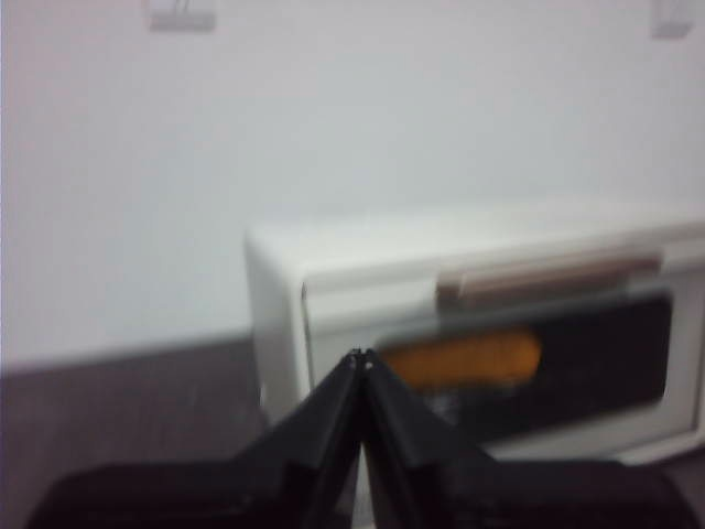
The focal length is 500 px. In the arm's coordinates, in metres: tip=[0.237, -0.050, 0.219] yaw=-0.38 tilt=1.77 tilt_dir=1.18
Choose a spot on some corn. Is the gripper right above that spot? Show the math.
Corn: at (463, 358)
Spot straight below the gripper: below the image
Error right in the image ≈ 0.056 m
Error up in the image ≈ 0.164 m
Image right, in the arm's axes = (cos(yaw), sin(yaw)) = (cos(-0.38), sin(-0.38)) = (0.929, -0.371)
Image up, in the arm's axes = (-sin(yaw), cos(yaw)) = (0.371, 0.929)
Move = error right × image right + error up × image up = 0.056 × (0.929, -0.371) + 0.164 × (0.371, 0.929) = (0.113, 0.132) m
New position = tip + move = (0.237, -0.050) + (0.113, 0.132) = (0.350, 0.082) m
Length of the move = √(0.113² + 0.132²) = 0.174 m
Lined up (within 0.02 m)? 0.174 ≥ 0.02, so no
